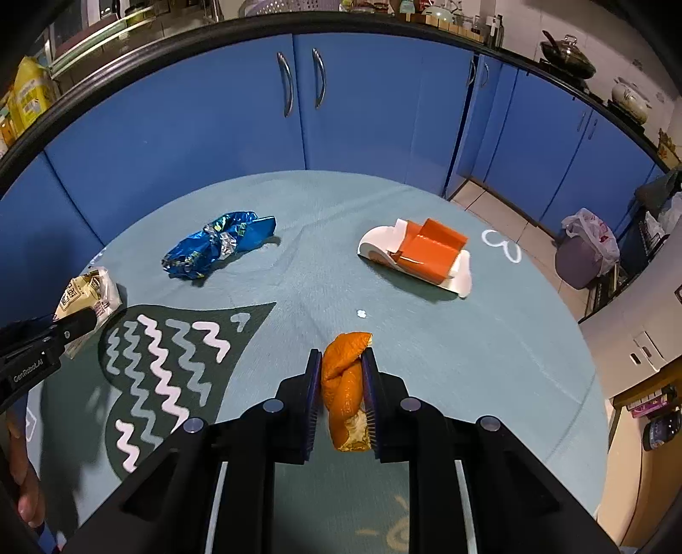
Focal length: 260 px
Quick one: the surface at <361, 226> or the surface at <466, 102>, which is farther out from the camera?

The surface at <466, 102>

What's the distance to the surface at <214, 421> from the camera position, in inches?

4.9 inches

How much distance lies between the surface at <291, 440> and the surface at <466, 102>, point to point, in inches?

42.2 inches

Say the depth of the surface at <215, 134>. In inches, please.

11.4 inches

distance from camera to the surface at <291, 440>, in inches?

2.5 inches

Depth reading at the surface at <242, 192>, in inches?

9.6 inches

